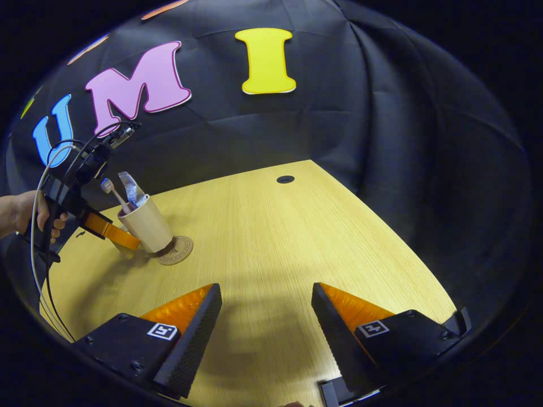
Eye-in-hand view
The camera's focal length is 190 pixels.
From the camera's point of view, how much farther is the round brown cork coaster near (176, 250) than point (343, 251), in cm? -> The depth offset of the round brown cork coaster near (176, 250) relative to point (343, 251) is 5.0 centimetres.
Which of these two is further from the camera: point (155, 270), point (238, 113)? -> Between point (155, 270) and point (238, 113), the object deeper in the scene is point (238, 113).
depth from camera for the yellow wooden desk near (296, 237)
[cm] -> From where the picture was taken, the yellow wooden desk near (296, 237) is about 30.9 centimetres away.
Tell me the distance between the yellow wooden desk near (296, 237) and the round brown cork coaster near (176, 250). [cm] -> The distance separating the yellow wooden desk near (296, 237) and the round brown cork coaster near (176, 250) is roughly 23.4 centimetres.
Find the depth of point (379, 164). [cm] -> The depth at point (379, 164) is 53.1 centimetres.
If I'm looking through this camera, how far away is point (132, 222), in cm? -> The depth of point (132, 222) is 24.1 centimetres.
